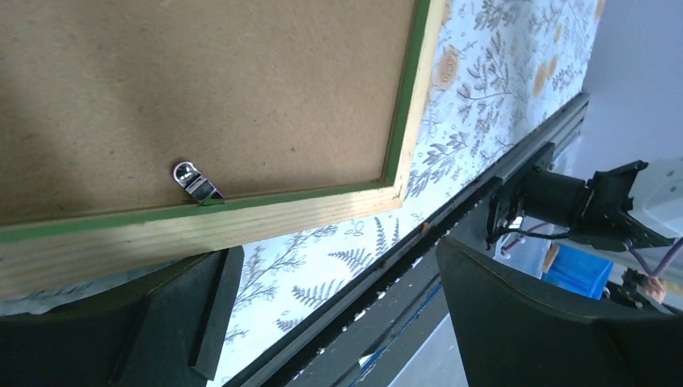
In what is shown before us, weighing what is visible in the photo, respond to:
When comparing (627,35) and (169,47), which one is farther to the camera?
(627,35)

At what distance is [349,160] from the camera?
190 millimetres

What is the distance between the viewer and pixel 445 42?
22.8cm

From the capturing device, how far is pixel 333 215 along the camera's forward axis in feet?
0.60

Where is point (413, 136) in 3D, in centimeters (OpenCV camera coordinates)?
(4.4, -3.8, 21.7)

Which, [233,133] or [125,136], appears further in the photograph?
[233,133]

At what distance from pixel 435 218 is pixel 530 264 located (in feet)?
1.59

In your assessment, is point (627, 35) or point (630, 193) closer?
point (630, 193)

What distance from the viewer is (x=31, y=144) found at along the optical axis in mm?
92

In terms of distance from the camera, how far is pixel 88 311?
6.6 centimetres

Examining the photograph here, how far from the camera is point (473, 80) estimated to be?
272 millimetres

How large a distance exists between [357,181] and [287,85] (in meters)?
0.07

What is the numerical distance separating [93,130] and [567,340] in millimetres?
130

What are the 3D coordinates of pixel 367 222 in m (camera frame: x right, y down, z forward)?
(0.016, 0.016, 0.224)

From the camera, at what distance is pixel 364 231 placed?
8.87 inches

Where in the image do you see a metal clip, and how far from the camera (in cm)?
(195, 184), 12.9 cm

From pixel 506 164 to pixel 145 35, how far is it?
38.7 cm

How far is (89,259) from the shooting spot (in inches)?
4.15
